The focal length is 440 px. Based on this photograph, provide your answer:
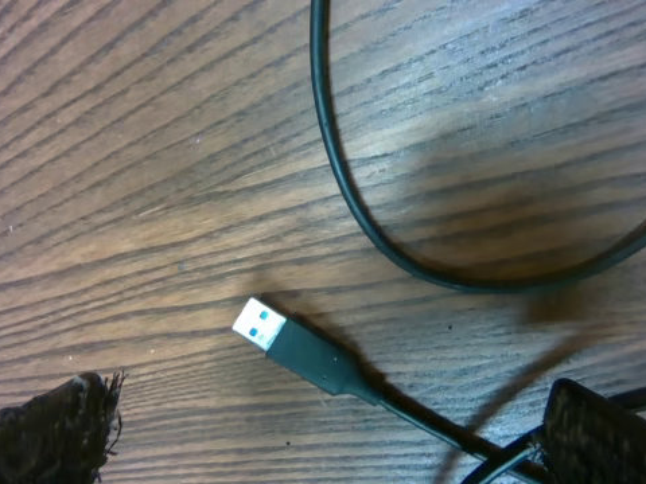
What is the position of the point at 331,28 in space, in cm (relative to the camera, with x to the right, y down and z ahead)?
(0.3, -6.0, 12.2)

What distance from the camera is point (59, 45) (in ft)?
0.499

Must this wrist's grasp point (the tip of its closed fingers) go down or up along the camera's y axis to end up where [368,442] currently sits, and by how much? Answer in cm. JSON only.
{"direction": "down", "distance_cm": 3.1}

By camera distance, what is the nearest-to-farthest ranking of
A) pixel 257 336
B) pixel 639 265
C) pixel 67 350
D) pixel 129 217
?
pixel 639 265 < pixel 257 336 < pixel 129 217 < pixel 67 350

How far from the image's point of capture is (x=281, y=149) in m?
0.133

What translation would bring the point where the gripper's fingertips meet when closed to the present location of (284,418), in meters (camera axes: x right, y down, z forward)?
(-0.016, 0.026, 0.055)

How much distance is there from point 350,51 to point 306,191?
0.042 m

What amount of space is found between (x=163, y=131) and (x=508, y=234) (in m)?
0.112

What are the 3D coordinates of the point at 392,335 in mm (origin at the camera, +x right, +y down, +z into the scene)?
(21, 28, 132)

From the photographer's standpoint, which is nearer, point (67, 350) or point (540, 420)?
point (540, 420)

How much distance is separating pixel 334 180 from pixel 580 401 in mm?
82

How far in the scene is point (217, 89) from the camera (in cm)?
13.6

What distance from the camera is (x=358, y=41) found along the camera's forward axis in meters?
0.120

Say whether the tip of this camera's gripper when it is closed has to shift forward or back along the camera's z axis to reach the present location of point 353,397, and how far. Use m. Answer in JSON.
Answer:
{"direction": "forward", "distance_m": 0.045}

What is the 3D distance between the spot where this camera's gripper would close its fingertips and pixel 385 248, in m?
0.048

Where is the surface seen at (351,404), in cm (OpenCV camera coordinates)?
(0.9, 5.2, 14.1)

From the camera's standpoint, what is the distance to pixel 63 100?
15.6cm

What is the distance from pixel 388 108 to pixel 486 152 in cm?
2.9

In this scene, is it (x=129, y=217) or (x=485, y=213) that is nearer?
(x=485, y=213)

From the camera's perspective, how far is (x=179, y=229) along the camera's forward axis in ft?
0.491

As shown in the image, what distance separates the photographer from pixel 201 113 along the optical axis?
139mm

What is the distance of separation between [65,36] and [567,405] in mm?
184

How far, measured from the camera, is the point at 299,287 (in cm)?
13.9

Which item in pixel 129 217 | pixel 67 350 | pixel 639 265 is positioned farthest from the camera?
pixel 67 350

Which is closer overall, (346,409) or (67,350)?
(346,409)

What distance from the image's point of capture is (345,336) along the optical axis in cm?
13.7

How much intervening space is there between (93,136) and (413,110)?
111 millimetres
